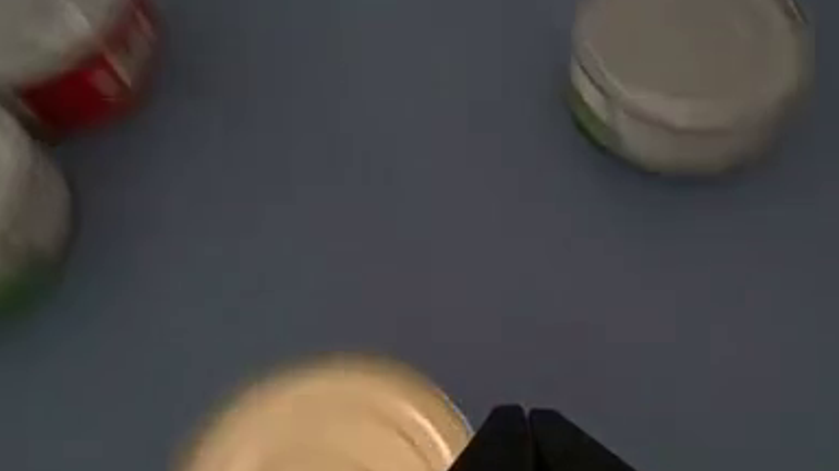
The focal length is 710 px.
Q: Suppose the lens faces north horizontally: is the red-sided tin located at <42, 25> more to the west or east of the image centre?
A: west
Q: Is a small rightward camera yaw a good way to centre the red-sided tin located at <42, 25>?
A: no
